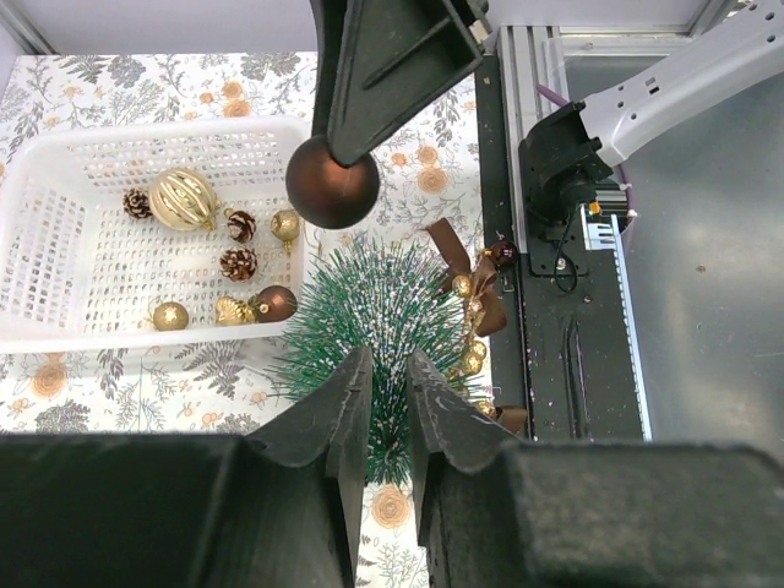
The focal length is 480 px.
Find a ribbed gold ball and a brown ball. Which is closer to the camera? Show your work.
Ribbed gold ball: pixel (185, 199), depth ≈ 56.1 cm
Brown ball: pixel (332, 180), depth ≈ 22.3 cm
Depths: 22.3 < 56.1
Closer: brown ball
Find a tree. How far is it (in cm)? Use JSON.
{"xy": [381, 308], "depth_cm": 20.0}
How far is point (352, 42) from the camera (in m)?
0.208
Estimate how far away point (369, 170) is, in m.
0.231
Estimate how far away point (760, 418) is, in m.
0.525
